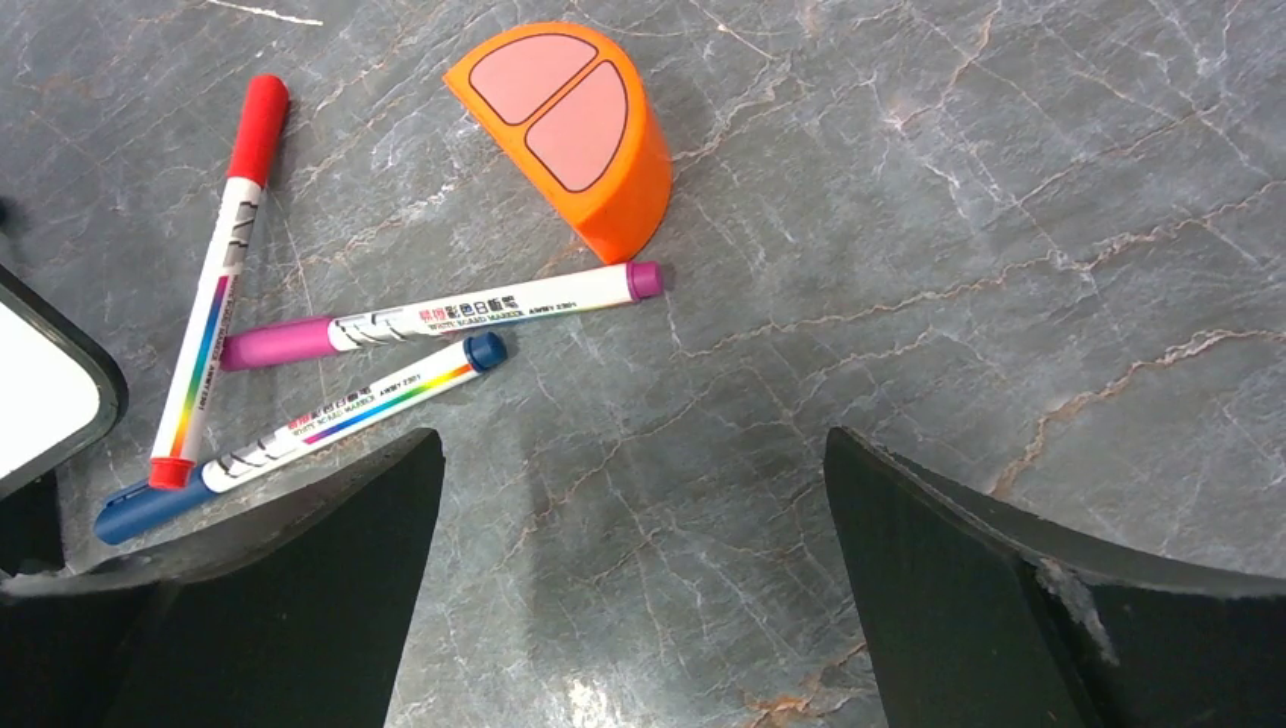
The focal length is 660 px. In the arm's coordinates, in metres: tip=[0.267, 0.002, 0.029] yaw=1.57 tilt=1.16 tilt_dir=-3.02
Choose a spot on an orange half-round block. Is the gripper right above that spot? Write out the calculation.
Orange half-round block: pixel (546, 84)
Spot straight below the gripper: (657, 453)
Error right in the image ≈ -0.019 m
Error up in the image ≈ 0.090 m
Image right, in the arm's axes = (cos(yaw), sin(yaw)) = (cos(1.57), sin(1.57)) = (0.001, 1.000)
Image up, in the arm's axes = (-sin(yaw), cos(yaw)) = (-1.000, 0.001)
Move = error right * image right + error up * image up = -0.019 * (0.001, 1.000) + 0.090 * (-1.000, 0.001) = (-0.090, -0.019) m
Goal = tip + move = (0.267, 0.002) + (-0.090, -0.019) = (0.177, -0.017) m
Length of the move = sqrt((-0.090)^2 + (-0.019)^2) = 0.092 m
Lined up (within 0.02 m)? 0.092 >= 0.02, so no
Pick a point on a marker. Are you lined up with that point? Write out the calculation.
Marker: pixel (181, 428)
Spot straight below the gripper: (657, 453)
Error right in the image ≈ -0.131 m
Error up in the image ≈ 0.008 m
Image right, in the arm's axes = (cos(yaw), sin(yaw)) = (cos(1.57), sin(1.57)) = (0.001, 1.000)
Image up, in the arm's axes = (-sin(yaw), cos(yaw)) = (-1.000, 0.001)
Move = error right * image right + error up * image up = -0.131 * (0.001, 1.000) + 0.008 * (-1.000, 0.001) = (-0.008, -0.131) m
Goal = tip + move = (0.267, 0.002) + (-0.008, -0.131) = (0.259, -0.129) m
Length of the move = sqrt((-0.008)^2 + (-0.131)^2) = 0.131 m
Lined up (within 0.02 m)? 0.131 >= 0.02, so no
